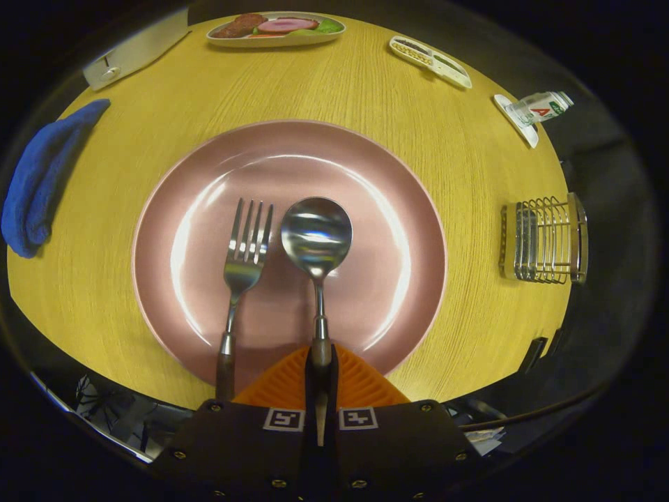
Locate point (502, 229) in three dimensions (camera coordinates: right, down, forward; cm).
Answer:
(20.4, -3.1, 21.5)

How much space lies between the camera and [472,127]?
0.22 m

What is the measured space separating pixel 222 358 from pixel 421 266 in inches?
5.98

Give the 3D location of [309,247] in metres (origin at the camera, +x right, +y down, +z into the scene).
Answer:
(-0.014, -0.003, 0.129)

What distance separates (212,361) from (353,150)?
0.19 metres

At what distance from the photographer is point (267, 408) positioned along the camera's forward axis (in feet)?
0.20

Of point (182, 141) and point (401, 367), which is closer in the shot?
point (182, 141)

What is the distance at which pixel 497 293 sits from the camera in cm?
20.7

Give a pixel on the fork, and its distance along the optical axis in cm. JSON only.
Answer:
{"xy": [241, 259], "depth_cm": 12.8}

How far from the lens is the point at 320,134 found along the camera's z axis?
5.19 inches

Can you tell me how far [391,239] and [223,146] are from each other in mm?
137

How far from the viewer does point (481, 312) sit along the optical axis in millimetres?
199

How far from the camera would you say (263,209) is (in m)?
0.14

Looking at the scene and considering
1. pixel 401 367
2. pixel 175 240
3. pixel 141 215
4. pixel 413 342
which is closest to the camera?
pixel 141 215

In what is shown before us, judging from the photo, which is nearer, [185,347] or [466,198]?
[185,347]

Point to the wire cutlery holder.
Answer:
[544, 241]

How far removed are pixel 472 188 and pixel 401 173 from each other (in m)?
0.12

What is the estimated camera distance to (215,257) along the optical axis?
129 millimetres

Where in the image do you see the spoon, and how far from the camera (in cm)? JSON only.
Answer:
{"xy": [318, 241], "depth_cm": 13.0}

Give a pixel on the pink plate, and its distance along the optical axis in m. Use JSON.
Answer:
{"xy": [403, 210], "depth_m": 0.157}

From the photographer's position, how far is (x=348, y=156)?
14.5 centimetres
